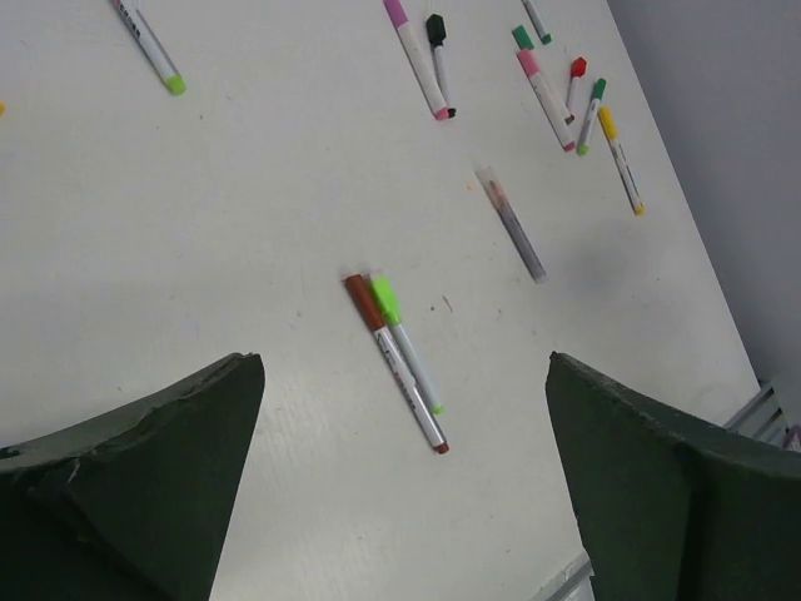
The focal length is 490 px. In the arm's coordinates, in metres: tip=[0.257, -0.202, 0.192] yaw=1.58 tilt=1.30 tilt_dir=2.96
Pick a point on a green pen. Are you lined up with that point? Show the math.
Green pen: at (379, 284)
Spot straight below the gripper: (238, 423)
Offset right in the image: about 0.082 m
Offset up in the image: about 0.101 m
Image right, in the arm's axes = (cos(yaw), sin(yaw)) = (cos(1.58), sin(1.58)) = (-0.009, 1.000)
Image up, in the arm's axes = (-sin(yaw), cos(yaw)) = (-1.000, -0.009)
Move = offset right * image right + offset up * image up = 0.082 * (-0.009, 1.000) + 0.101 * (-1.000, -0.009) = (-0.102, 0.081) m
New position = tip + move = (0.257, -0.202) + (-0.102, 0.081) = (0.155, -0.121) m
Length of the move = sqrt((-0.102)^2 + 0.081^2) = 0.130 m
Lined up (within 0.02 m)? 0.130 >= 0.02, so no
